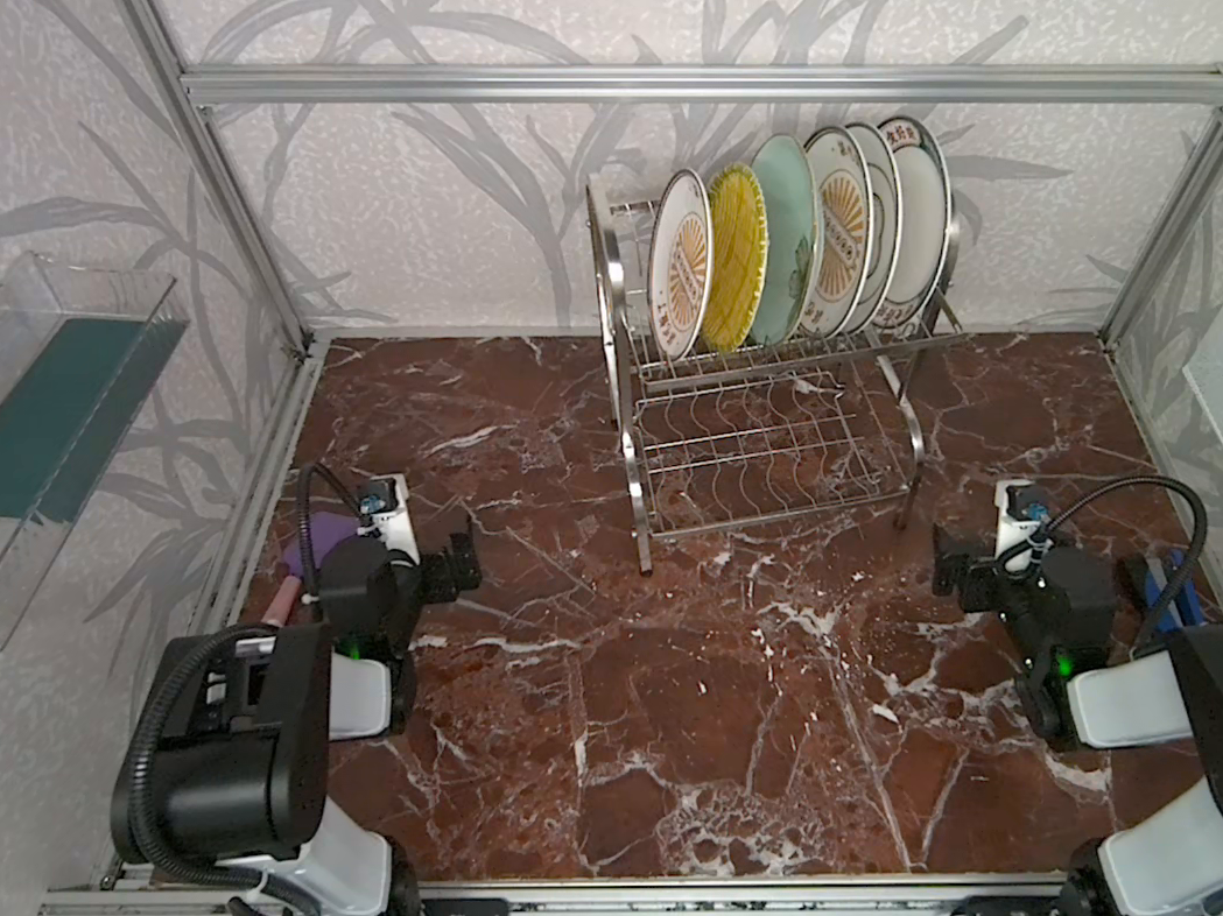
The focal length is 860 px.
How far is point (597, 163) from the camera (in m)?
1.072
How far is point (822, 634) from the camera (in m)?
0.948
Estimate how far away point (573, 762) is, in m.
0.859
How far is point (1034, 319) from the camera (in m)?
1.283
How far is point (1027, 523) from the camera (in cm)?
81.5
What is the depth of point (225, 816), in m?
0.451
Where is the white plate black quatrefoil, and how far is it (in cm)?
(874, 147), 75.3 cm
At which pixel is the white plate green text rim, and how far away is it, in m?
(925, 241), 0.795 m
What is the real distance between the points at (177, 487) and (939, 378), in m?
0.979
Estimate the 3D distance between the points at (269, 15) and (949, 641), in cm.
100.3
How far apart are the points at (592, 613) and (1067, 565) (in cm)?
49.4
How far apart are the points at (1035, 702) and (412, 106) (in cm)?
90.6
